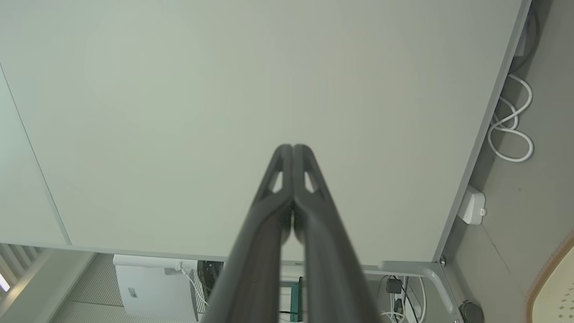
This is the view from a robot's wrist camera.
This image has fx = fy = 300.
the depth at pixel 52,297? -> Roughly 262.6 centimeters from the viewpoint.
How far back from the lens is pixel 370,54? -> Close to 63.7 centimeters.
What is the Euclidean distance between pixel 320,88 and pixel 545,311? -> About 56.3 centimeters, straight-line.
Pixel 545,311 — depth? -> 44.8 centimeters or so.
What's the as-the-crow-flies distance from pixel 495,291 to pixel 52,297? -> They're about 324.1 centimeters apart.
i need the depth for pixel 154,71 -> Roughly 68.3 centimeters.
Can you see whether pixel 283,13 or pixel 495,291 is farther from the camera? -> pixel 495,291
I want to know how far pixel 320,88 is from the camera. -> That's 68.4 centimeters.
